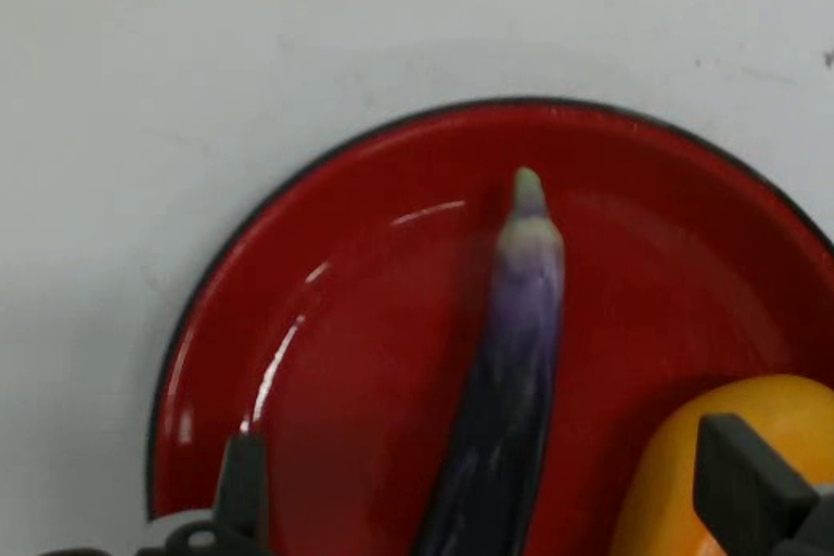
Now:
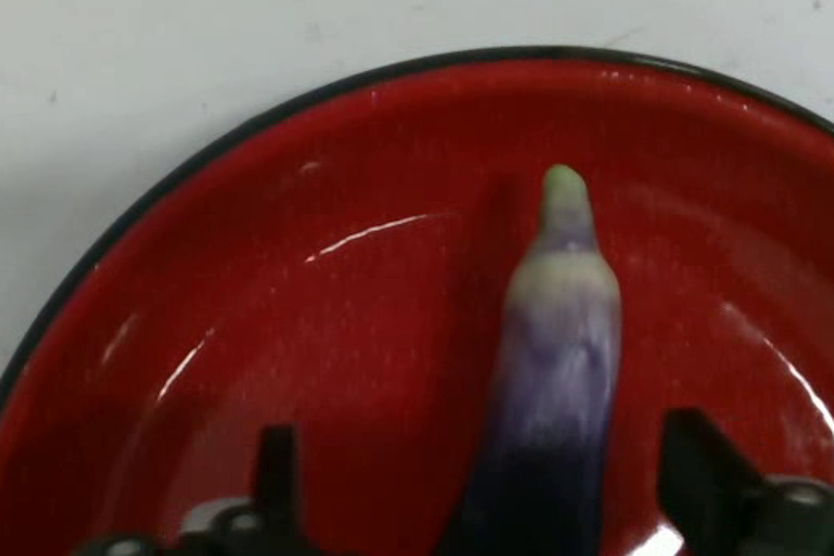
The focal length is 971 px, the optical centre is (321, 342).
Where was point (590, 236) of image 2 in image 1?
[543, 209]
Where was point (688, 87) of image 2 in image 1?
[599, 116]
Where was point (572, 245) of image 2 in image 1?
[533, 216]
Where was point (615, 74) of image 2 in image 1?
[554, 111]
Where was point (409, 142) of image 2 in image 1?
[430, 159]
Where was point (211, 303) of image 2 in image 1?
[308, 267]
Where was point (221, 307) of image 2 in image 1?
[314, 269]
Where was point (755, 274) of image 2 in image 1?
[657, 234]
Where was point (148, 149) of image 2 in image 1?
[264, 175]
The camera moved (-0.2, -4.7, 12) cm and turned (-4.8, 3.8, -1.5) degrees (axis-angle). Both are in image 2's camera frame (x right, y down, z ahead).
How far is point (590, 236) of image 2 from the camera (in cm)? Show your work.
Match in image 1: (543, 209)
Lens distortion: small
Without the rotation = (543, 209) rotated by (4.8, -3.8, 1.5) degrees = (483, 132)
Parallax in x = 483 − 590 = -107 px
Pixels from centre = 483 − 321 = 162 px
Depth = (focal length × move right − pixels from centre × move ahead) / parallax = (971 × (-0.2) − 162 × 12) / (-107) = (-194.2 − 1944) / (-107) = -2138.2 / (-107) = 20.0 cm
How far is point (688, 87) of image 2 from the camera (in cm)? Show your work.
Match in image 1: (599, 116)
Lens distortion: small
Without the rotation = (599, 116) rotated by (4.8, -3.8, 1.5) degrees = (543, 40)
Parallax in x = 543 − 688 = -145 px
Pixels from centre = 543 − 321 = 222 px
Depth = (focal length × move right − pixels from centre × move ahead) / parallax = (971 × (-0.2) − 222 × 12) / (-145) = (-194.2 − 2664) / (-145) = -2858.2 / (-145) = 19.7 cm
